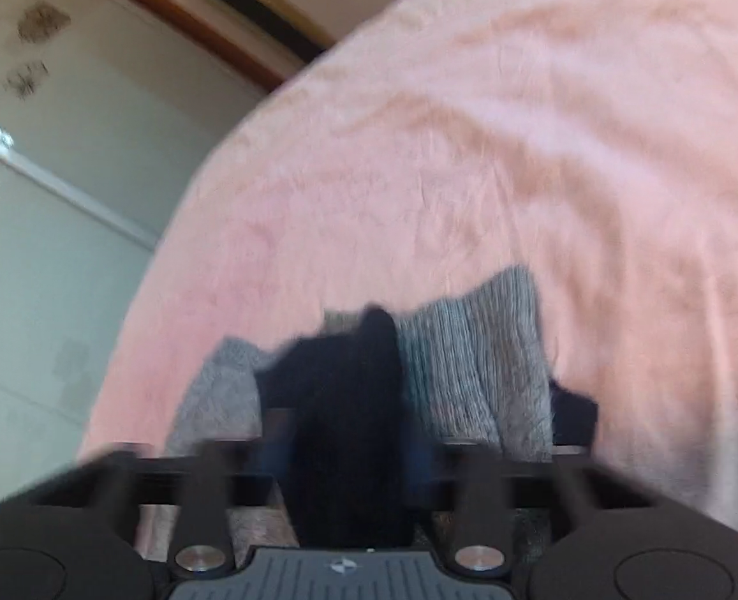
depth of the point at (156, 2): 47.1 in
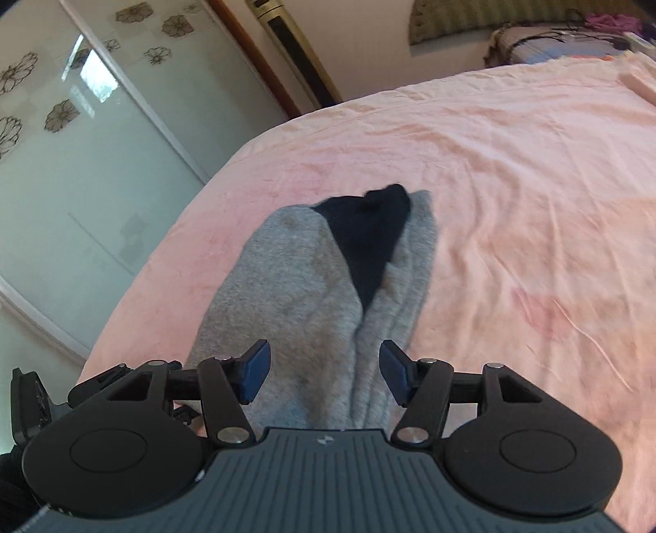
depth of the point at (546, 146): 10.4 in
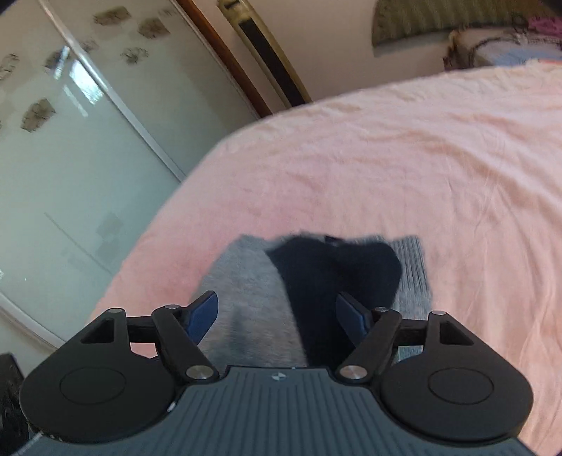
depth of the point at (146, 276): 16.7 in
